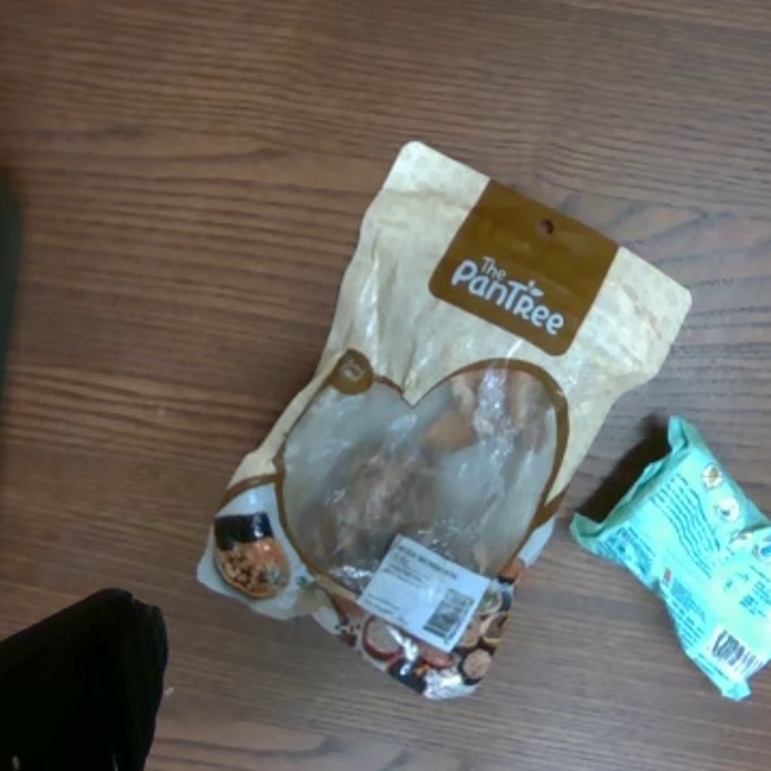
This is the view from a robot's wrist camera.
If this photo were flipped horizontally, which side would the tan Pantree snack bag @ (508, 320) be on, left or right?
Answer: left
With columns numbered from the left edge, is the column shift that would bring the tan Pantree snack bag @ (508, 320) to the centre positive or negative?
Answer: negative
